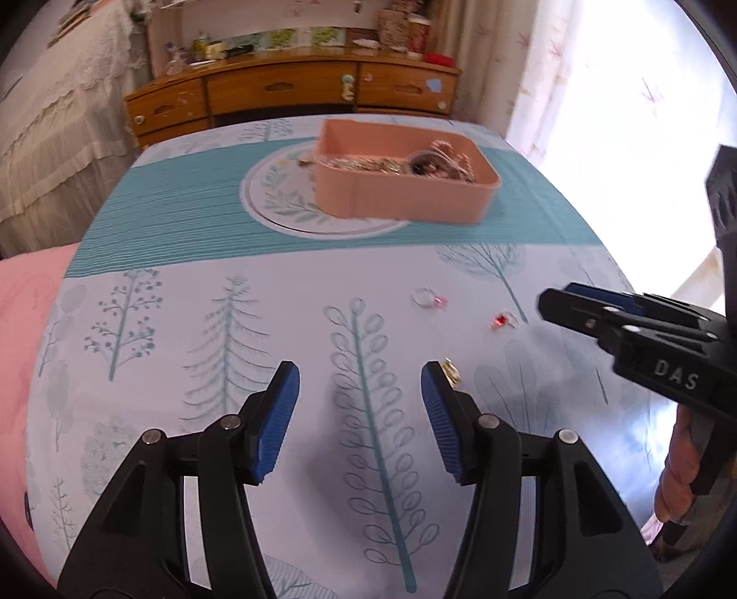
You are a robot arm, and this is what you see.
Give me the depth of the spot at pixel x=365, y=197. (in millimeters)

227 mm

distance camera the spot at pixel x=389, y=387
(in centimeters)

15.7 cm

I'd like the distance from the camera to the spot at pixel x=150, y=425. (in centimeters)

12.4 cm

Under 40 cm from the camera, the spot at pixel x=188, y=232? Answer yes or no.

yes

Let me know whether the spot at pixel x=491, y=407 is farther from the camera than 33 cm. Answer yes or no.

no

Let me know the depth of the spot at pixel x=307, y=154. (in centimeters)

31.7 cm

